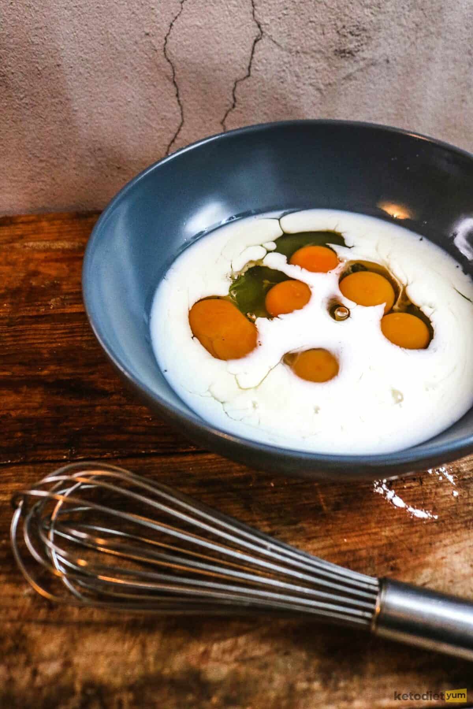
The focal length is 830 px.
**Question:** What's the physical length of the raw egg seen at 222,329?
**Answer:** 4.8 cm

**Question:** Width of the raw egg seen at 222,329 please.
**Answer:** 3.4 cm

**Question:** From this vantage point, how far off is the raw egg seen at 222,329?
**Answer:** 53.9 cm

